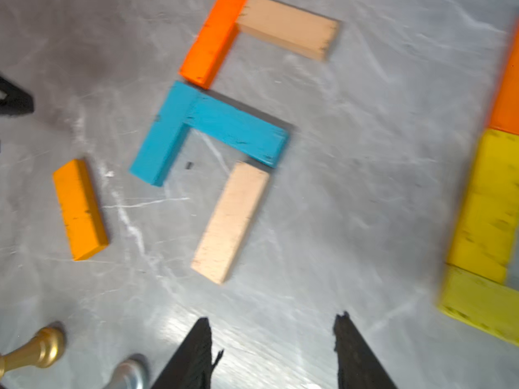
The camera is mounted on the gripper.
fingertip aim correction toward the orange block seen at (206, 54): left: 64 mm and up: 65 mm
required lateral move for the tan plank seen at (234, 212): left
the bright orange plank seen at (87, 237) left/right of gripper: left
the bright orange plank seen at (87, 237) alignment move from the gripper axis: left: 168 mm and down: 70 mm
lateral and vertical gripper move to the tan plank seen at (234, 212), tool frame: left: 33 mm and down: 36 mm
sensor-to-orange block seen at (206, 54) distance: 256 mm
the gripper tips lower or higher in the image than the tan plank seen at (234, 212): lower
